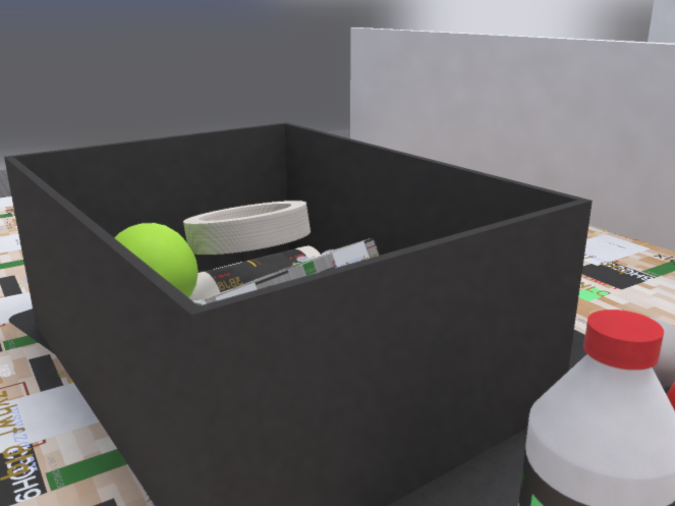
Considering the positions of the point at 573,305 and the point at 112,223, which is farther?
the point at 112,223

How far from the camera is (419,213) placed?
0.594m

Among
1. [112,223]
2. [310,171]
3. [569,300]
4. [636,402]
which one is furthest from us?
[310,171]

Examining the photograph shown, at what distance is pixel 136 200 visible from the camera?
0.670 metres

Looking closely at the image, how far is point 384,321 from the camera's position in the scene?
0.365 meters

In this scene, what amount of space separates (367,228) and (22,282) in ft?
1.331

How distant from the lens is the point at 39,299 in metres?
0.603

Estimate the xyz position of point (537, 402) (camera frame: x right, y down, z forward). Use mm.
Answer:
(94, 70, 307)

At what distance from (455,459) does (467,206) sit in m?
0.206

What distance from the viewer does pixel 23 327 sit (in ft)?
2.126

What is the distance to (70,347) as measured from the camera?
530 millimetres

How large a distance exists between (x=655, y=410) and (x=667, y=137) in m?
0.651

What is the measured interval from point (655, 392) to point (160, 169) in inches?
20.93

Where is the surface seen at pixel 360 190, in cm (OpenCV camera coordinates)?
(2.4, -6.3, 65.8)

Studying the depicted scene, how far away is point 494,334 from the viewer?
0.431m

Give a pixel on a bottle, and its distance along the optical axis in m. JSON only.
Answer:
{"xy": [607, 427], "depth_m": 0.269}

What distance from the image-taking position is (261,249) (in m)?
0.779

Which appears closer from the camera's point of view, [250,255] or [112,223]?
[112,223]
